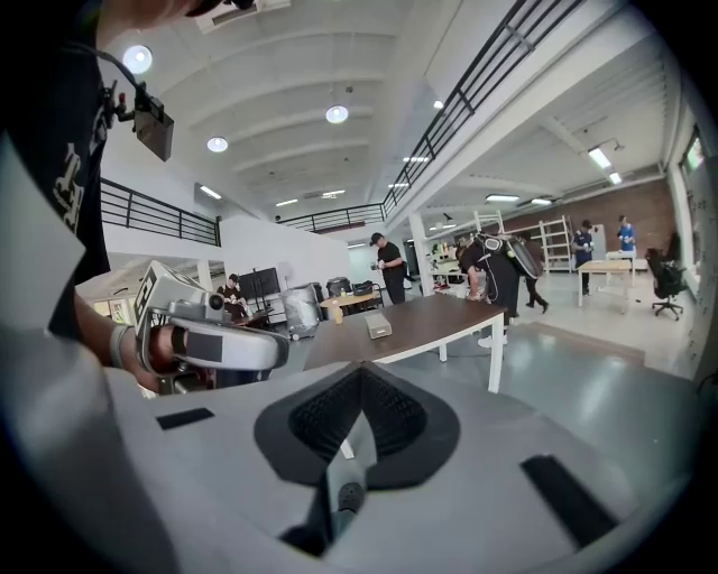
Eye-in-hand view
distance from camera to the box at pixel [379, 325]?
~0.920 meters

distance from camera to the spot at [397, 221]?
~5.068 meters

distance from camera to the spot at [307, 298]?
~3.325 meters

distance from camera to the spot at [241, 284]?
~4.087 meters

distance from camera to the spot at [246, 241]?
~4.270 meters

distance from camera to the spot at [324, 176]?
~5.613 meters

